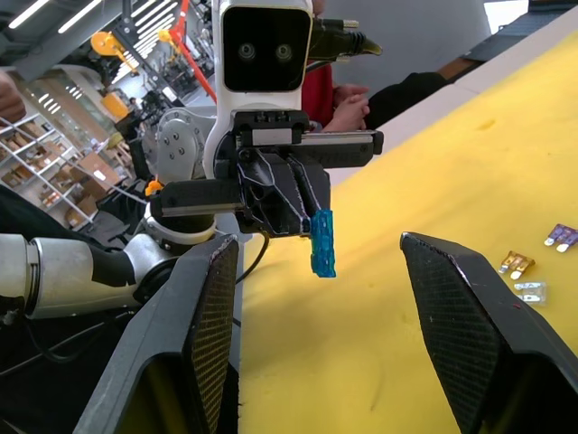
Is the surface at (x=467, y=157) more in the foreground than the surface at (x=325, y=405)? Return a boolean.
False
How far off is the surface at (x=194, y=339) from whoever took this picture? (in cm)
As far as I can tell, the surface at (x=194, y=339) is 6.0 centimetres from the camera.
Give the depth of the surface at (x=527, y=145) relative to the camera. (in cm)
Looking through the camera, the surface at (x=527, y=145) is about 34.1 centimetres away.
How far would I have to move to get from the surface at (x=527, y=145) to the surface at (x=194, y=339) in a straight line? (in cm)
The estimated distance from the surface at (x=194, y=339) to the surface at (x=527, y=145) is 38.6 centimetres.
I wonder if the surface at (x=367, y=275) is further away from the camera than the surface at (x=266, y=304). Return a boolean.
False
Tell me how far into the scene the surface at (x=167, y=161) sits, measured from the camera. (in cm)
The camera sees the surface at (x=167, y=161) at a depth of 27.4 centimetres.
